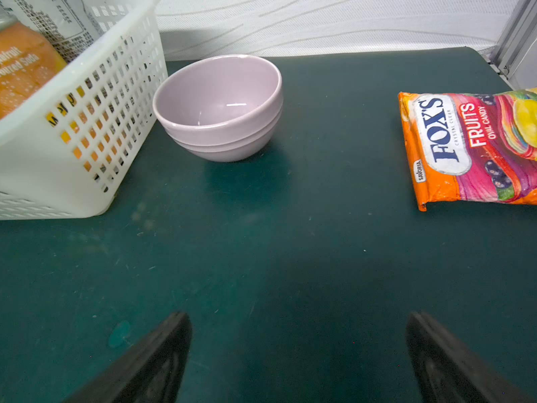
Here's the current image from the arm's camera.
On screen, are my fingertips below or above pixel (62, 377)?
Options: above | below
above

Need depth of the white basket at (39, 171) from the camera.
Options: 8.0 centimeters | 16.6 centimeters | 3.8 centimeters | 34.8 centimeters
16.6 centimeters

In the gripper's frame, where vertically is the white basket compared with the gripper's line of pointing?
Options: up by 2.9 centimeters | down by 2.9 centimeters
up by 2.9 centimeters

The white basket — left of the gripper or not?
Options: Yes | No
Yes

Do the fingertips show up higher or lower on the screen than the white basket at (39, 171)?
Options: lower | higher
lower

